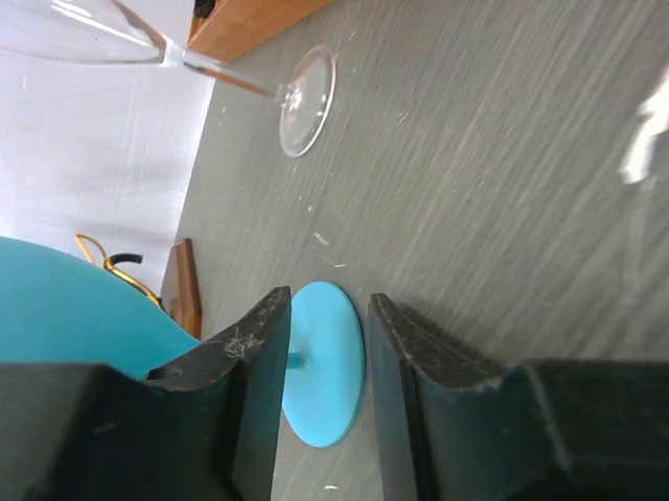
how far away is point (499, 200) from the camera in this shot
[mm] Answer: About 118 millimetres
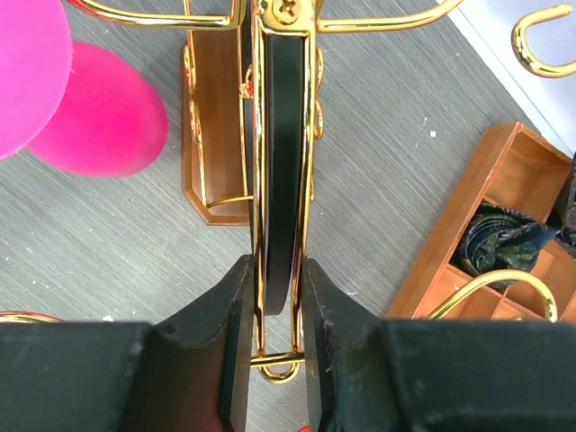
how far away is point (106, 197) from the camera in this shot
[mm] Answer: About 366 millimetres
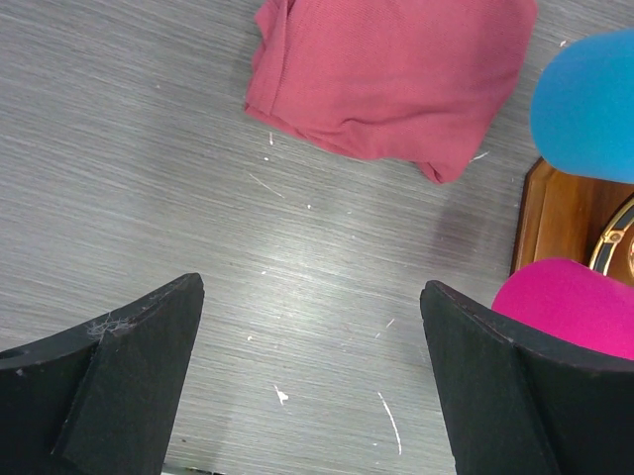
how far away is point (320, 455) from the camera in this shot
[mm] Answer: About 397 millimetres
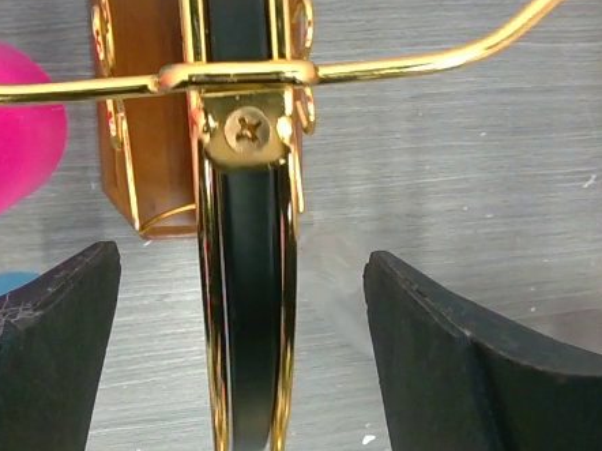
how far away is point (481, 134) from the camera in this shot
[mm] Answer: About 415 millimetres
